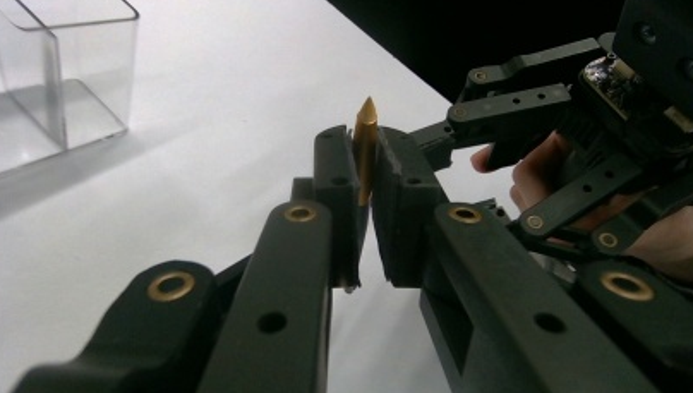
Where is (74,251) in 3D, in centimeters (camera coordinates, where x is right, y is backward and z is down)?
(-14.2, -19.1, 2.9)

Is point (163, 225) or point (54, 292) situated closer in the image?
point (54, 292)

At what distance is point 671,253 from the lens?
189mm

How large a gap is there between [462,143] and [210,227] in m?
0.161

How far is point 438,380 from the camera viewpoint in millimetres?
245

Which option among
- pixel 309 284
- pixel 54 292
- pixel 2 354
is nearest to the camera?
pixel 309 284

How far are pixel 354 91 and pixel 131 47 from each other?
254 millimetres

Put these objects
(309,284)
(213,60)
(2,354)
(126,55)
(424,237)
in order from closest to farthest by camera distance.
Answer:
(309,284) < (424,237) < (2,354) < (126,55) < (213,60)

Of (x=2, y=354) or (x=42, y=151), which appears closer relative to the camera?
(x=2, y=354)

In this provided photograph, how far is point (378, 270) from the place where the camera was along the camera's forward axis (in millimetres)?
277

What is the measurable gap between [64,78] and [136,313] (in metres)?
0.184

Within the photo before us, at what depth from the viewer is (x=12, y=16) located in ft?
0.583

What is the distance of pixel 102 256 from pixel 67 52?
0.339 feet

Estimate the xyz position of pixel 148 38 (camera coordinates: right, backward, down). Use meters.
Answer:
(-0.172, -0.316, -0.137)

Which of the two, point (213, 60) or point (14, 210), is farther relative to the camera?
point (213, 60)

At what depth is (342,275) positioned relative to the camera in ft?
0.297

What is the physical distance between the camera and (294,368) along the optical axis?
0.047 metres

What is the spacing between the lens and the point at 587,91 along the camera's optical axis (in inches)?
5.89

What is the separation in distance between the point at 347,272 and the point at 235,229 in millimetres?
170

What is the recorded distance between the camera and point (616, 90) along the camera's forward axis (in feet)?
0.490

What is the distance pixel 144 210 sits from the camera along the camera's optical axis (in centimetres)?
22.2

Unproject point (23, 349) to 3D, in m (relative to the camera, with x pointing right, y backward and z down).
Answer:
(-0.141, -0.159, 0.066)

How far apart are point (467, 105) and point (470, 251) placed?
0.108m
